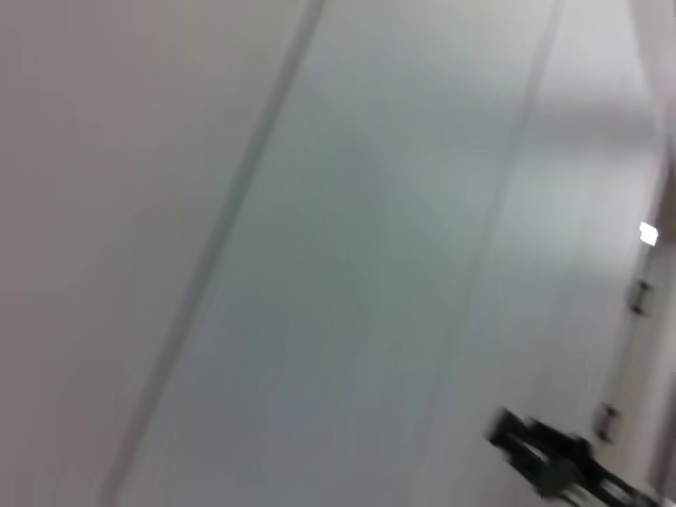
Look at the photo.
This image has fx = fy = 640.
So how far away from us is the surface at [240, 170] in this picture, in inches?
Approximately 16in.

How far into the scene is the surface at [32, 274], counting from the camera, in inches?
Depth: 12in.

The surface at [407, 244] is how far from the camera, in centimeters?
Roughly 57cm.

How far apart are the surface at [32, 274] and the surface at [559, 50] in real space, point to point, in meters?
Approximately 0.70m.

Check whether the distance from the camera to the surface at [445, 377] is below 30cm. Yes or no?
No

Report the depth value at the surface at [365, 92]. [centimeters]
I'd say 49cm.

